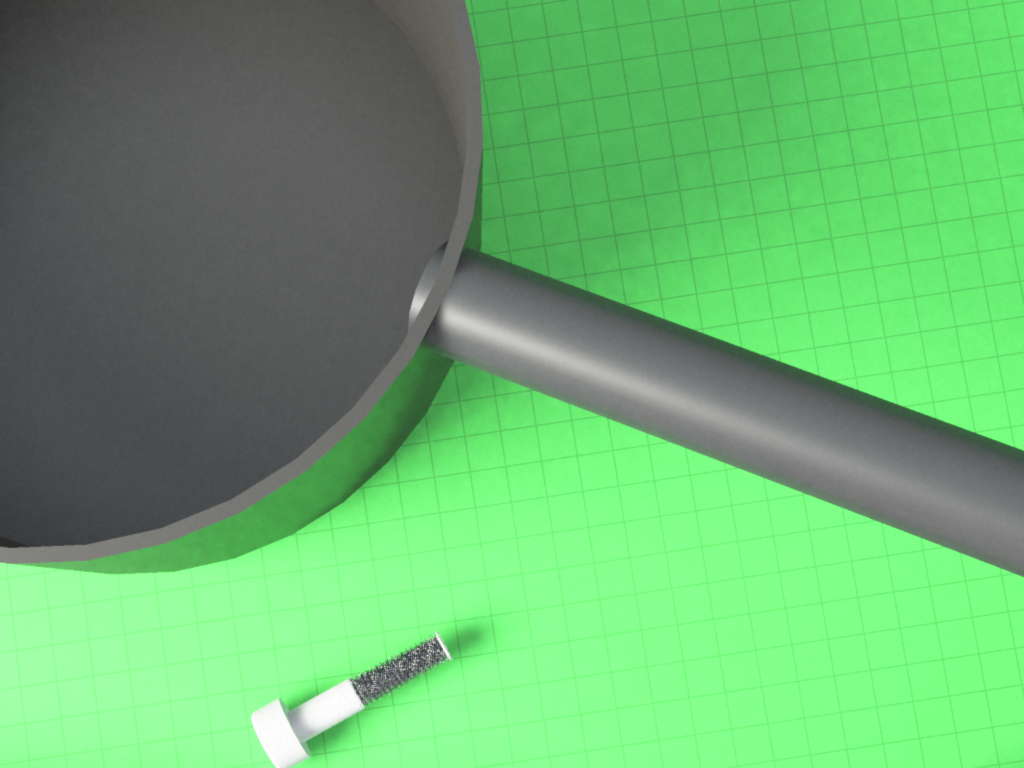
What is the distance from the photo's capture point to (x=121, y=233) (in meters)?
0.48

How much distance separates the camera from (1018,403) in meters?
0.48

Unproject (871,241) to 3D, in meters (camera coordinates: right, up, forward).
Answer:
(0.086, 0.034, 0.483)

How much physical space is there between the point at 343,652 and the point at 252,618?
23mm

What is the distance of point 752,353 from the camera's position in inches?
14.88

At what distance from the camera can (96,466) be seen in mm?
473

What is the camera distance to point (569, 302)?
0.38m

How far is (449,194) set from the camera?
18.94 inches

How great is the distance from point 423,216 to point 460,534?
0.249ft

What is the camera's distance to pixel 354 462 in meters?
0.43

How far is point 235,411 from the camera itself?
0.47 m

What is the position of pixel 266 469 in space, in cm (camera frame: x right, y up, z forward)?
(-5.7, -2.0, 47.2)

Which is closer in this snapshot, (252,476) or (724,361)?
(724,361)

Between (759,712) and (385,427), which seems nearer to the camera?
(385,427)

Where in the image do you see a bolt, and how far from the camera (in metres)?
[339, 702], 0.457 metres

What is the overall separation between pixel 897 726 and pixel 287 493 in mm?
161

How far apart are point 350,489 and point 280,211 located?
0.07 m
